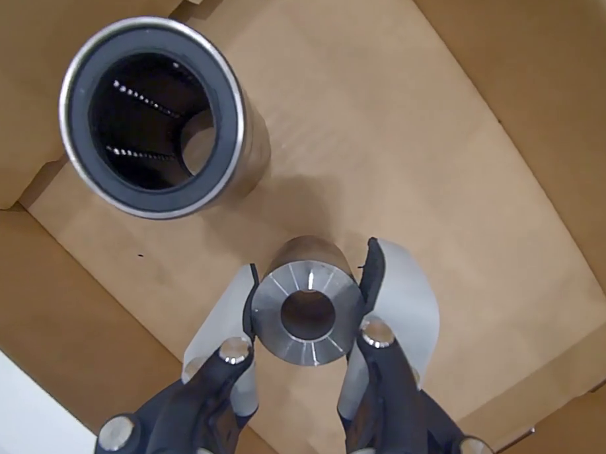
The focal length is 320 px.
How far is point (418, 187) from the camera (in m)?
0.146
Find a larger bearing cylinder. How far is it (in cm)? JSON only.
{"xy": [152, 118], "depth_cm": 11.1}
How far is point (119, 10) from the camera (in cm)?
11.3
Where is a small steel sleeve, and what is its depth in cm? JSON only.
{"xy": [306, 319], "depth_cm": 10.9}
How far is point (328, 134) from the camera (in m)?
0.141
